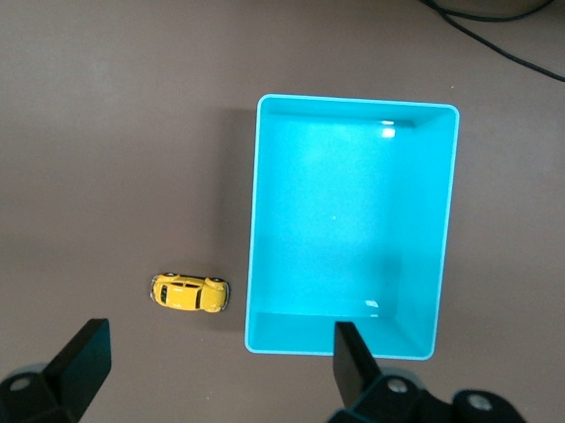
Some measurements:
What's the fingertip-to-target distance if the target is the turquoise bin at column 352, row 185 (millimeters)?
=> 434mm.
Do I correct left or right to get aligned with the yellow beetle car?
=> Left.
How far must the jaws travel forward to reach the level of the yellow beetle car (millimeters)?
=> 369mm.
